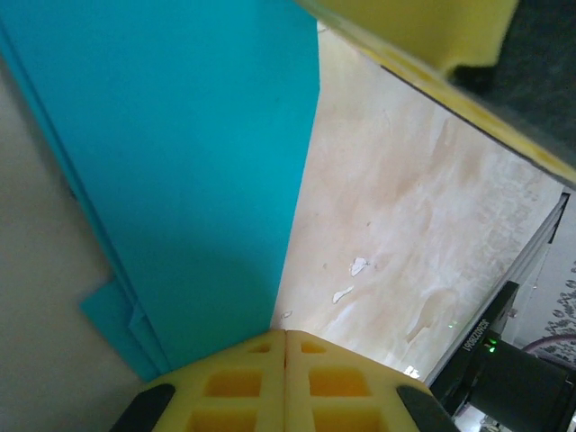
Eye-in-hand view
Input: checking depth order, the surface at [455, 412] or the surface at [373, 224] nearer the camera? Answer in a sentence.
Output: Checking the surface at [455, 412] against the surface at [373, 224], the one with less depth is the surface at [373, 224].
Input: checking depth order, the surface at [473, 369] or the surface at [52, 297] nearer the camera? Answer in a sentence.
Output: Checking the surface at [473, 369] against the surface at [52, 297], the one with less depth is the surface at [52, 297].
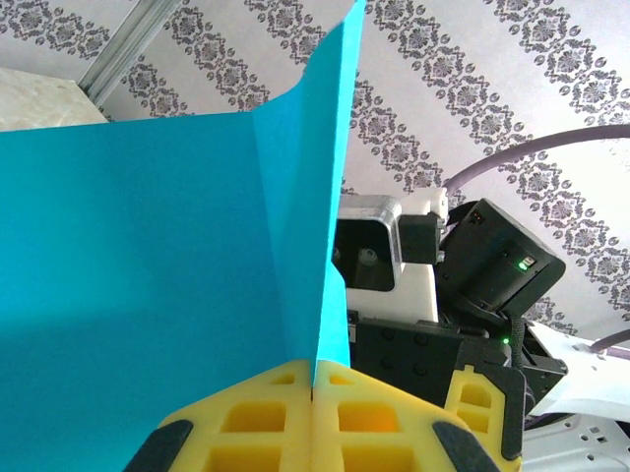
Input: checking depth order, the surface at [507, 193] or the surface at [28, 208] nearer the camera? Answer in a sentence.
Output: Checking the surface at [507, 193] against the surface at [28, 208], the one with less depth is the surface at [28, 208].
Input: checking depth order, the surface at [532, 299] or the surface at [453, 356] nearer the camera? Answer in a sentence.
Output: Checking the surface at [532, 299] against the surface at [453, 356], the one with less depth is the surface at [453, 356].
